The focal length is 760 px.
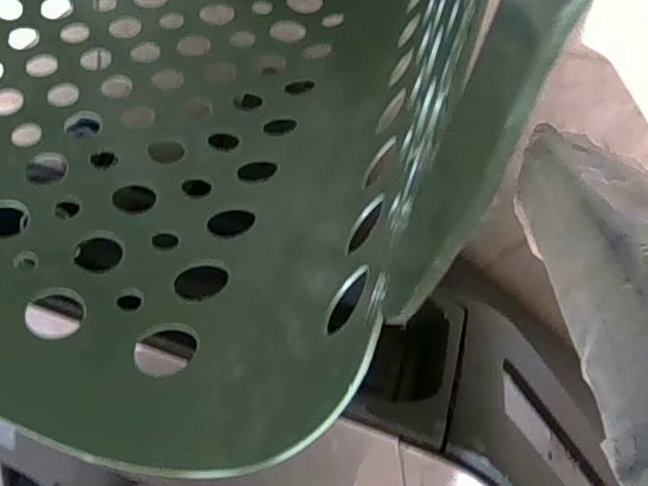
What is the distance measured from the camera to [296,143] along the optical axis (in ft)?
0.932

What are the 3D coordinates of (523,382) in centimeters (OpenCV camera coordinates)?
(7.7, 5.5, 33.2)

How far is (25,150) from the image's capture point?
0.284 m

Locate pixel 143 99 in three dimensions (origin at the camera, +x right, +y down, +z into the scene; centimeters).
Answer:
(-7.5, -5.9, 30.9)

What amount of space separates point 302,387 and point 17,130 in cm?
16.9

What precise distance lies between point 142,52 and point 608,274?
267 mm

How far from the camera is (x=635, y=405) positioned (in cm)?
10.0

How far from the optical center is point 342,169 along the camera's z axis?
0.869 ft

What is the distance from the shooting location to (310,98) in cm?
30.2

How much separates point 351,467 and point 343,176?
106 mm

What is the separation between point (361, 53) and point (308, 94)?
34 millimetres

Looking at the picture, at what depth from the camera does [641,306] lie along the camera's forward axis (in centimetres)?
9.9

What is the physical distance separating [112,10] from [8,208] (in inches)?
5.05

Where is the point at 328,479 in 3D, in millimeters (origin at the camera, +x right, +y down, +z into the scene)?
(0, 87, 296)

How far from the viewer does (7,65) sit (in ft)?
1.029

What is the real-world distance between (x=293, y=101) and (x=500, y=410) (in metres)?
0.140

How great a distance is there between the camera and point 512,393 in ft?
1.066

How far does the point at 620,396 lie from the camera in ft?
0.341
